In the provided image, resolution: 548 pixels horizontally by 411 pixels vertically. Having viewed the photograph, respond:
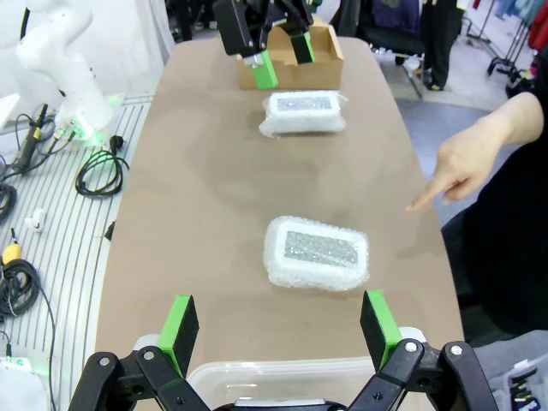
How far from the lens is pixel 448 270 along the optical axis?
1.574ft

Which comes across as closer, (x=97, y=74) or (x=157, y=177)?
(x=157, y=177)

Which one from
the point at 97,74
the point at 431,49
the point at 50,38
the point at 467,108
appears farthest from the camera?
the point at 467,108

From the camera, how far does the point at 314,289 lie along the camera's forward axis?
468mm

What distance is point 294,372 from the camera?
1.057ft

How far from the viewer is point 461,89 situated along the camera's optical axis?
7.374ft

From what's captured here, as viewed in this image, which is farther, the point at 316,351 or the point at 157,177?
the point at 157,177

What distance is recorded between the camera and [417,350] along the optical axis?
98mm

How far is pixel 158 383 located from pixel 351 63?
34.44 inches

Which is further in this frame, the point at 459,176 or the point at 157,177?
the point at 157,177

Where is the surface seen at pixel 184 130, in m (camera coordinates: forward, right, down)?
(0.644, -0.195, -0.178)

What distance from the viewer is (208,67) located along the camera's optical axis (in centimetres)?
76.9

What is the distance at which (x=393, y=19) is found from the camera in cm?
195.3

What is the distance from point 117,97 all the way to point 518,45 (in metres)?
4.052

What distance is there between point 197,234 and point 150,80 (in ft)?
5.755

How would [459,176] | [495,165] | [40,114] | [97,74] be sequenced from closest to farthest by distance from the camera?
1. [459,176]
2. [40,114]
3. [97,74]
4. [495,165]

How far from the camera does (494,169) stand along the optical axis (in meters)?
1.816

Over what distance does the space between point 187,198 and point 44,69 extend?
0.527 m

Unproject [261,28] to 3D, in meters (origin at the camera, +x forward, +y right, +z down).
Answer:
(0.271, -0.012, -0.181)

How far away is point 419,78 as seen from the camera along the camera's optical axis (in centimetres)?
223.4

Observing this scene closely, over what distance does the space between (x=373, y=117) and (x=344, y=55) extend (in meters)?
0.276

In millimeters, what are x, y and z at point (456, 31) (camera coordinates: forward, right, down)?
(1794, 1391, -1383)

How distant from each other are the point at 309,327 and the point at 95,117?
80.8 cm
